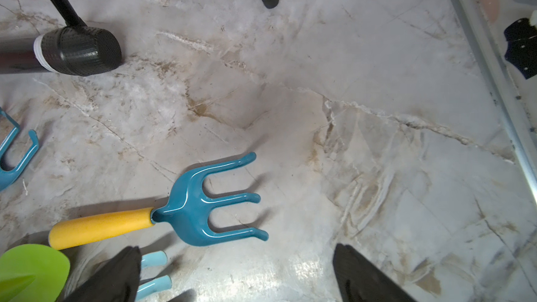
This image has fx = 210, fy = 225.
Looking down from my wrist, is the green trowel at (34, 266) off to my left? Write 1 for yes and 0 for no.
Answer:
1
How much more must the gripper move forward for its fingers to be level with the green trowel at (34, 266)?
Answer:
Something like 7.5 cm.
